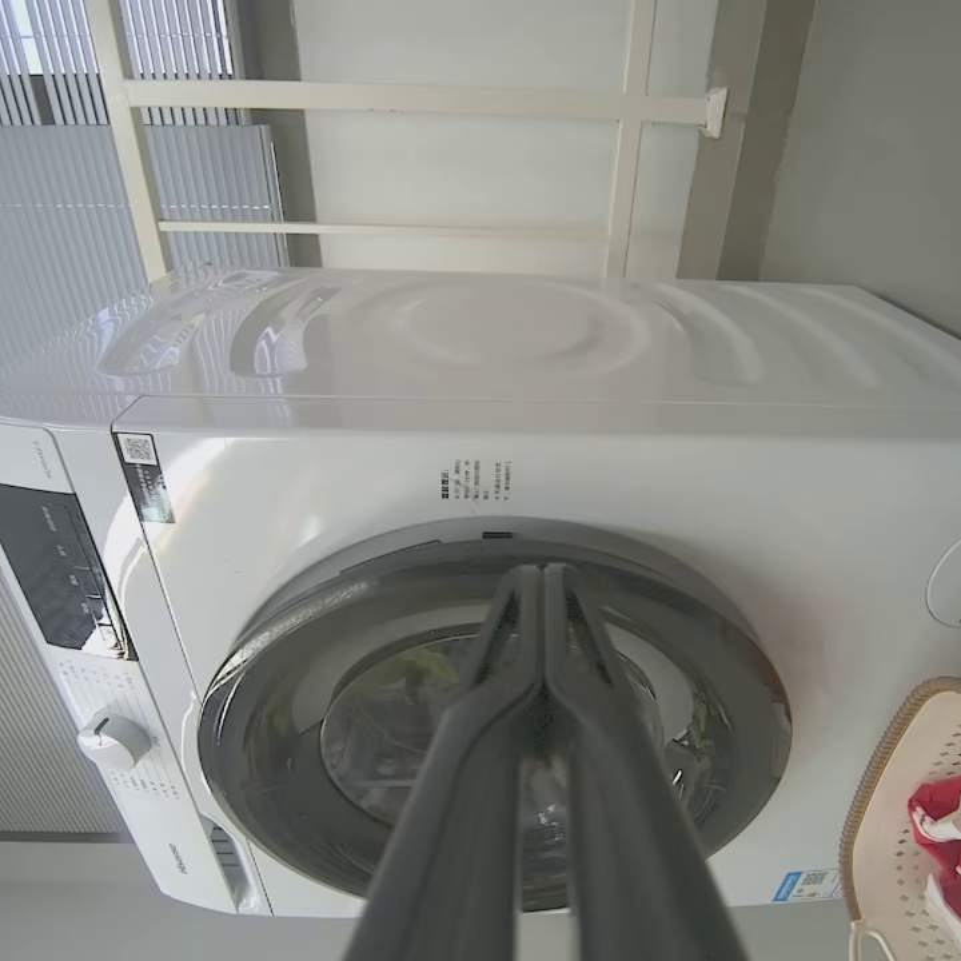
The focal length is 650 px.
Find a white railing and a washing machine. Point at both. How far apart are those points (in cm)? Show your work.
White railing: at (633, 108), depth: about 95.8 cm
Washing machine: at (271, 469), depth: about 40.2 cm
Gap in the image plane: about 62.3 cm
Depth gap = 95.8 - 40.2 = 55.6 cm
Straight-line distance = sqrt(gap in the image plane^2 + depth gap^2) = sqrt(62.3^2 + 55.6^2) = 83.5 cm
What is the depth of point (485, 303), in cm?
62.2
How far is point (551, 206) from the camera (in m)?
1.05
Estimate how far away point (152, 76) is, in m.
0.94
